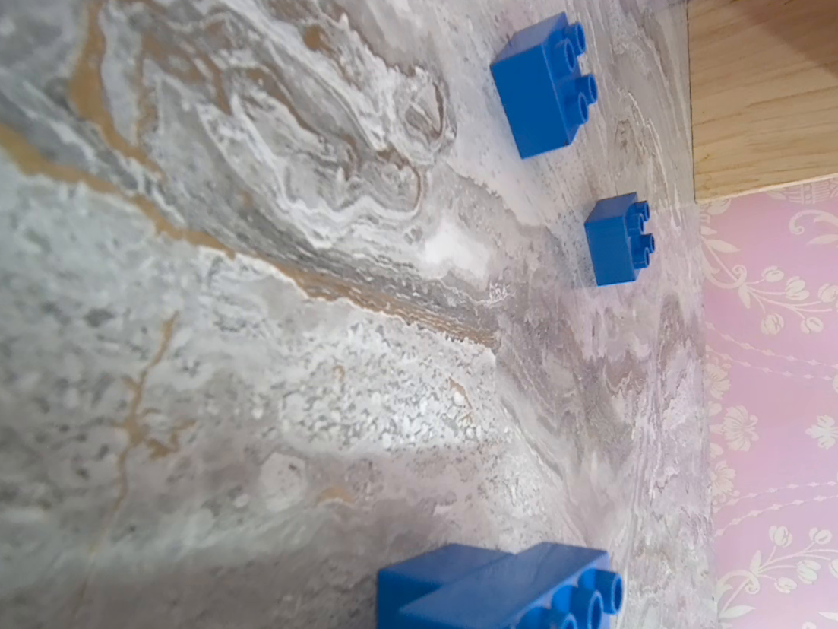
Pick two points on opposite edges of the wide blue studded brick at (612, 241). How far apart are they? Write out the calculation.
Real size ≈ 2.7 cm
Opposite edges: (589, 246), (647, 234)
Apparent size = √((647 − 589)² + (246 − 234)²) = 59 px
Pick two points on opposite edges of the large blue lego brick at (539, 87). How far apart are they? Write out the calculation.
Real size ≈ 2.9 cm
Opposite edges: (501, 100), (581, 73)
Apparent size = √((581 − 501)² + (100 − 73)²) = 84 px
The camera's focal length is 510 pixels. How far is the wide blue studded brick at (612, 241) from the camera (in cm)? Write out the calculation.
Distance = focal length × real size ÷ apparent size = 510 × 2.7 ÷ 59 = 23.3 cm
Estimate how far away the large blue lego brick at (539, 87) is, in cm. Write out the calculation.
Distance = focal length × real size ÷ apparent size = 510 × 2.9 ÷ 84 = 17.6 cm
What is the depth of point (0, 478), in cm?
6.2
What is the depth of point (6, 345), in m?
0.063
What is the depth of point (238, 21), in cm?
9.2
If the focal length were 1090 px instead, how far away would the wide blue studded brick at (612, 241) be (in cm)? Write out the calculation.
Distance = focal length × real size ÷ apparent size = 1090 × 2.7 ÷ 59 = 49.9 cm
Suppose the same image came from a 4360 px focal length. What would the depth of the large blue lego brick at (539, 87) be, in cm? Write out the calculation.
Distance = focal length × real size ÷ apparent size = 4360 × 2.9 ÷ 84 = 150.5 cm
